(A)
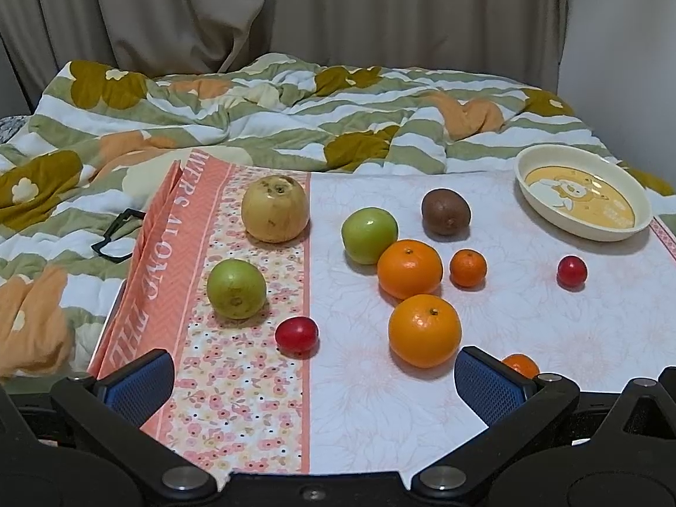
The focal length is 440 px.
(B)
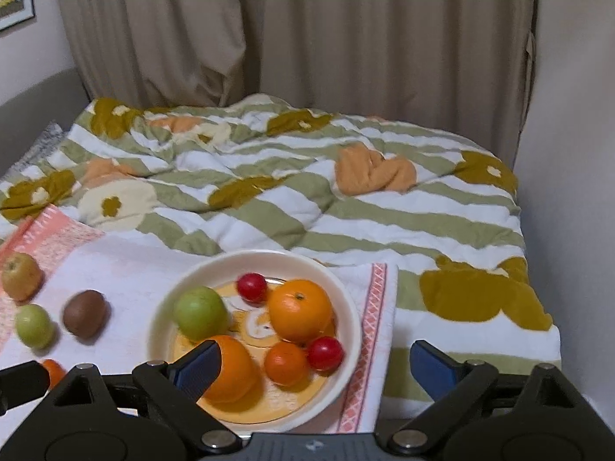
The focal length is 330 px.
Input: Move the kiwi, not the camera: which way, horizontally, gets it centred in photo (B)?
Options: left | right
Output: right
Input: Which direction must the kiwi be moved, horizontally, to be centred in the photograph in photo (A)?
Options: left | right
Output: left
